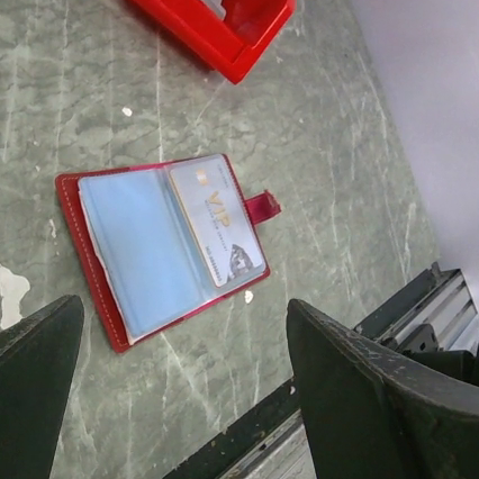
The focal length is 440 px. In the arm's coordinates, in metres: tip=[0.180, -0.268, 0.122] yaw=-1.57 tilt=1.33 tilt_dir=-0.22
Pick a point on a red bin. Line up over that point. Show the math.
Red bin: at (229, 44)
Where the gripper would land: (51, 350)
Gap right in the picture ≈ 0.085 m
Gap up in the picture ≈ 0.229 m
Picture right, in the arm's axes = (cos(yaw), sin(yaw)) = (cos(-1.57), sin(-1.57)) = (0.001, -1.000)
Picture up, in the arm's axes = (-sin(yaw), cos(yaw)) = (1.000, 0.001)
Move = gap right · picture right + gap up · picture up = 0.085 · (0.001, -1.000) + 0.229 · (1.000, 0.001) = (0.229, -0.085) m
Target = tip + move = (0.180, -0.268) + (0.229, -0.085) = (0.409, -0.353) m
Distance to move = √(0.229² + (-0.085)²) = 0.244 m
Lined up before the move (within 0.02 m)? 0.244 ≥ 0.02, so no
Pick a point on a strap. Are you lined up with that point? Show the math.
Strap: at (262, 207)
Where the gripper would land: (51, 350)
Gap right in the picture ≈ 0.148 m
Gap up in the picture ≈ 0.126 m
Picture right, in the arm's axes = (cos(yaw), sin(yaw)) = (cos(-1.57), sin(-1.57)) = (0.001, -1.000)
Picture up, in the arm's axes = (-sin(yaw), cos(yaw)) = (1.000, 0.001)
Move = gap right · picture right + gap up · picture up = 0.148 · (0.001, -1.000) + 0.126 · (1.000, 0.001) = (0.126, -0.148) m
Target = tip + move = (0.180, -0.268) + (0.126, -0.148) = (0.306, -0.416) m
Distance to move = √(0.126² + (-0.148)²) = 0.194 m
Lined up (within 0.02 m)? 0.194 ≥ 0.02, so no
